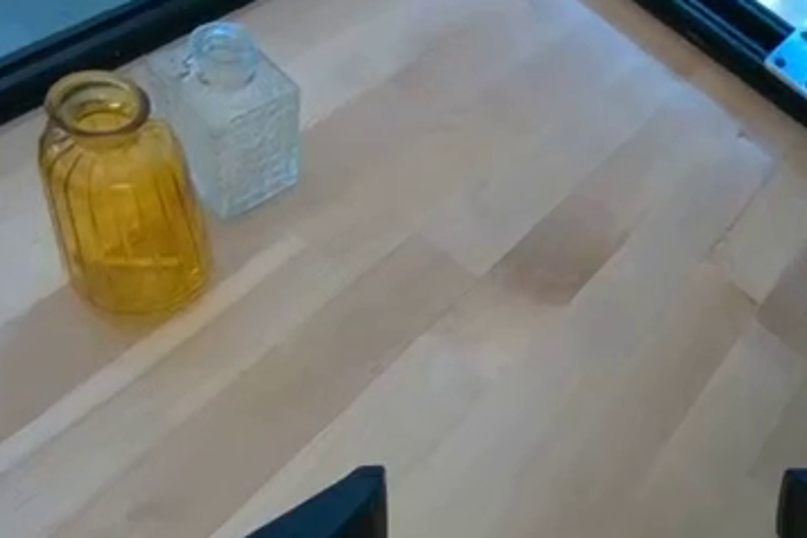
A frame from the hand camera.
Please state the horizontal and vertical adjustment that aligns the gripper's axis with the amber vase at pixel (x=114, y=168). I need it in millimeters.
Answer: left 172 and up 32
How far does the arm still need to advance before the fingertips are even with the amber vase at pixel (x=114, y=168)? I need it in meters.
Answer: 0.204
